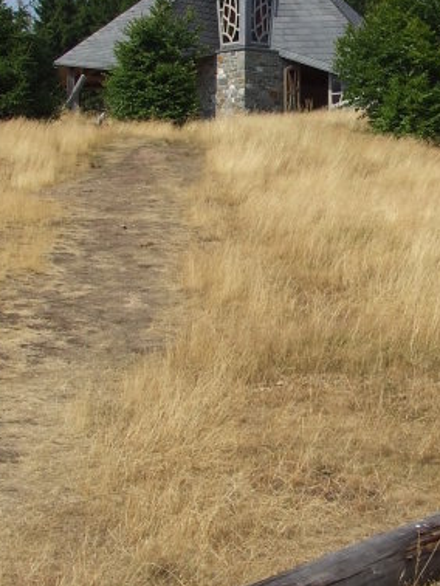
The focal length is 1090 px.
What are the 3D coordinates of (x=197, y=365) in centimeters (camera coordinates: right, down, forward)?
(-17, 56, 859)

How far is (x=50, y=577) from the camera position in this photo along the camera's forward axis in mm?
4922

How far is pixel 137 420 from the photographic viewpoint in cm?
709

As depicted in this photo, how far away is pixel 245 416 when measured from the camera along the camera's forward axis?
7519 mm

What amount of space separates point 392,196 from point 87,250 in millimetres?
4782

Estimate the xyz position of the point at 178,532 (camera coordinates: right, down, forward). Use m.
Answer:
(-0.20, 1.16, 5.37)

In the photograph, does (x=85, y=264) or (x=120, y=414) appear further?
(x=85, y=264)

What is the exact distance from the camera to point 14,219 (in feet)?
47.3

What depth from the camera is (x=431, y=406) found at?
7.92m

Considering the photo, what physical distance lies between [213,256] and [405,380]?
4.28m

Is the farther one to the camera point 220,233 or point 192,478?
point 220,233

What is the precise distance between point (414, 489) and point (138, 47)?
22.3 m

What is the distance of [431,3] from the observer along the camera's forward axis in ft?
76.6

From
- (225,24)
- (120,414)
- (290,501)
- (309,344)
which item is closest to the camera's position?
(290,501)

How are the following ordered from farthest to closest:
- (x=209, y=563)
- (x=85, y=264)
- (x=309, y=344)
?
(x=85, y=264) > (x=309, y=344) > (x=209, y=563)

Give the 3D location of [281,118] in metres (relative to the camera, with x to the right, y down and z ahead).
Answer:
(1.46, -4.16, 25.71)

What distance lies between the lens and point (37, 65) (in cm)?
2690

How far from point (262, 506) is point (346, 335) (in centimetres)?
362

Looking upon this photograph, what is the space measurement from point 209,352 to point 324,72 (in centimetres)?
2583

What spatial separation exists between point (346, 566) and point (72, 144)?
17.4m

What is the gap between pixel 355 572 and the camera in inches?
147

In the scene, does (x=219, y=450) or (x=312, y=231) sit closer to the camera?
(x=219, y=450)

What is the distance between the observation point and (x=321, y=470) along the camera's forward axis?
661 centimetres
